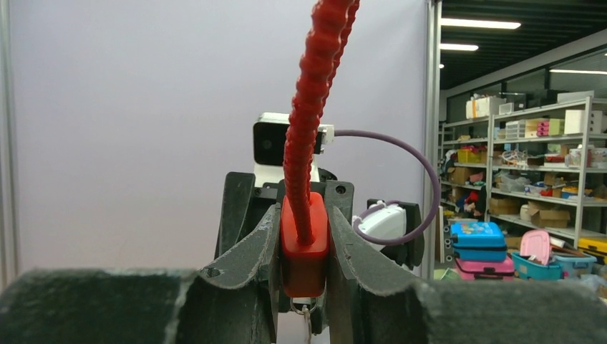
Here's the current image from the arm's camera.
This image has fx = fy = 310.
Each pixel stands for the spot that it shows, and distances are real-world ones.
[INFO] direct distance pixel (354,259)–pixel (173,51): 80 cm
[INFO] viewer distance to pixel (354,259): 9 cm
[INFO] distance from camera to pixel (173,51): 73 cm
